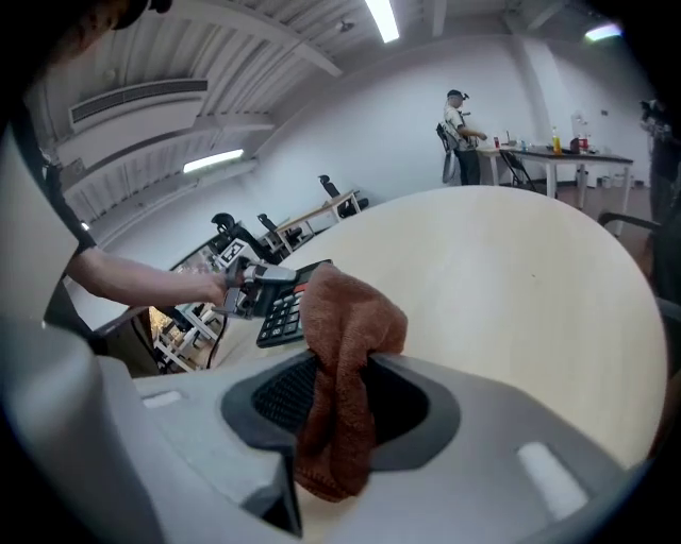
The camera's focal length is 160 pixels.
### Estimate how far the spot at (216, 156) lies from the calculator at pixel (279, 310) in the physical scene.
347.9cm

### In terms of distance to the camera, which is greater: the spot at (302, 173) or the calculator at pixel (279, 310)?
The spot at (302, 173)

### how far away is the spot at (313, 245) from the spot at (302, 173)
340.9cm

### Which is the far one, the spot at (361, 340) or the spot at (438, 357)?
The spot at (438, 357)

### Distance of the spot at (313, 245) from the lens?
66.8cm

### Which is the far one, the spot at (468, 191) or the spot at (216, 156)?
The spot at (216, 156)

